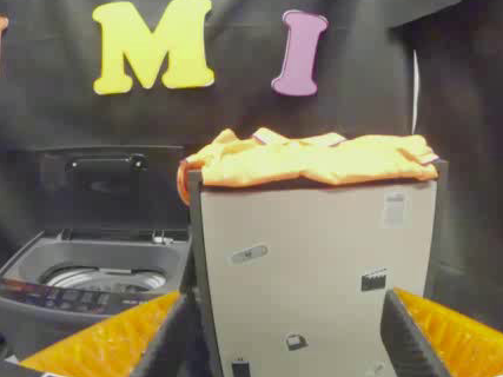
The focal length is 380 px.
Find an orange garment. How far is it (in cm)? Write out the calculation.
Position in the image: (240, 163)
Endpoints: (178, 169), (426, 144)
Size in the image = √((426 - 178)² + (169 - 144)²) = 249 px
Physical size ≈ 36.3 cm
Distance = focal length × physical size / size in the image = 380 × 36.3 / 249 = 55.4 cm
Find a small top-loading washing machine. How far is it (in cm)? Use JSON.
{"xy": [110, 259], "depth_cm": 76.6}
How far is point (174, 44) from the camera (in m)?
1.032
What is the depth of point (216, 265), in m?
0.505
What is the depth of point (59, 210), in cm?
75.3
